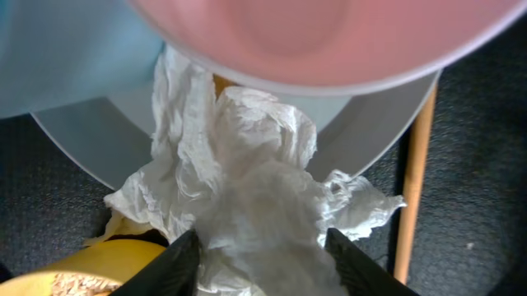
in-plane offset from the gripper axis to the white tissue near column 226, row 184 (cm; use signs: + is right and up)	(-1.2, 2.1)
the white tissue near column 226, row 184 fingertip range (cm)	2.5
